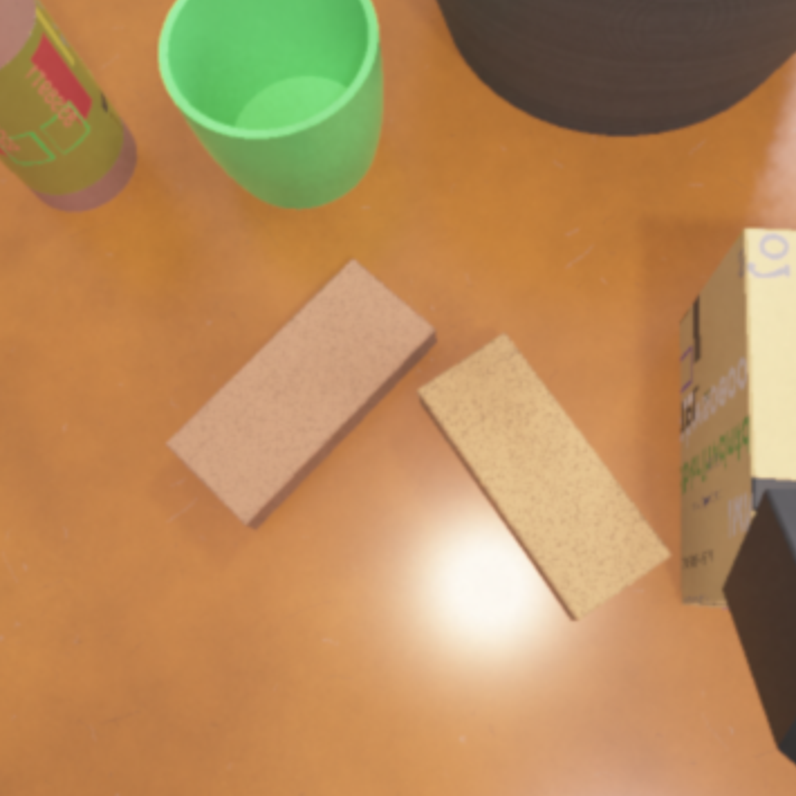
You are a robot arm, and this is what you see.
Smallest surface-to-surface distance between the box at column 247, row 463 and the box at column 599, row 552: 0.012 m
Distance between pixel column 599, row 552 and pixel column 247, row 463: 0.126 m
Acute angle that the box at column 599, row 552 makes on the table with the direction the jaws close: 56°
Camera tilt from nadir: 16°
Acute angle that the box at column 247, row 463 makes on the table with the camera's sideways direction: 46°
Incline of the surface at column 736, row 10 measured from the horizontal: 78°
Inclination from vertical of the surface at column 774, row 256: 90°
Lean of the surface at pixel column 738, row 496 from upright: 0°
